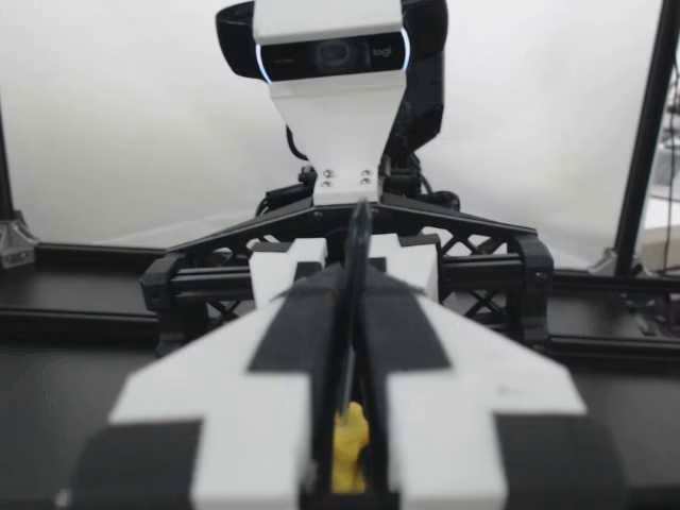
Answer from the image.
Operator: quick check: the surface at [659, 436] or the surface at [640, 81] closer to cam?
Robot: surface at [659, 436]
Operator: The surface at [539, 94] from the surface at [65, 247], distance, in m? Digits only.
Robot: 0.593
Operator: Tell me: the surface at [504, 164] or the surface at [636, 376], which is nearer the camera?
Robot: surface at [636, 376]
